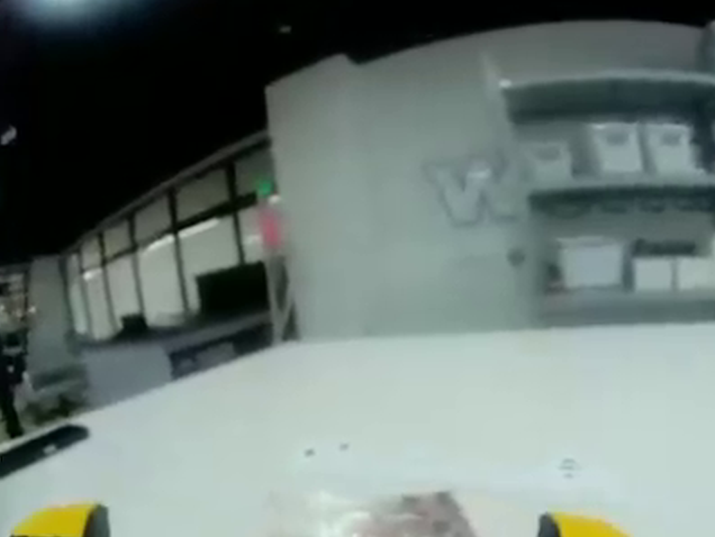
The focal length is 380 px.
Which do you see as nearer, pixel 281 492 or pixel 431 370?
pixel 281 492

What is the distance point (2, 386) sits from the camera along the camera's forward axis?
443mm

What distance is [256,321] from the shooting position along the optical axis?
2.566 meters

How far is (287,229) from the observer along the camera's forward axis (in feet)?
8.966

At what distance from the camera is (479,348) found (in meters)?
0.686

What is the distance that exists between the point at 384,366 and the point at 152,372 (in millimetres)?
1779

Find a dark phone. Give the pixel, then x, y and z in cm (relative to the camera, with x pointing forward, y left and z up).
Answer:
(36, 447), at (33.0, 42.3, -21.7)

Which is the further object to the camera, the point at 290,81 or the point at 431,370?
the point at 290,81

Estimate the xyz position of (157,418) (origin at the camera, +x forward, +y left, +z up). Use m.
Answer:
(0.471, 0.292, -0.212)

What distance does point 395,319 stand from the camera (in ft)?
8.338

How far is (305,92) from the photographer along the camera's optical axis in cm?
269.7

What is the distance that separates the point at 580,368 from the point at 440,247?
2.055m

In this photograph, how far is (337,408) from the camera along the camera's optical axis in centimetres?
46.0

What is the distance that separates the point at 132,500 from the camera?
0.798 feet

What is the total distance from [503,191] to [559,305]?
86.9 cm

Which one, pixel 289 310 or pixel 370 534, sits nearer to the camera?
pixel 370 534

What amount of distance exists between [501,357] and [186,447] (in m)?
0.500

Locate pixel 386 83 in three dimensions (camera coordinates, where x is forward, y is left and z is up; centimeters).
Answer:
(260.7, -24.1, 138.0)
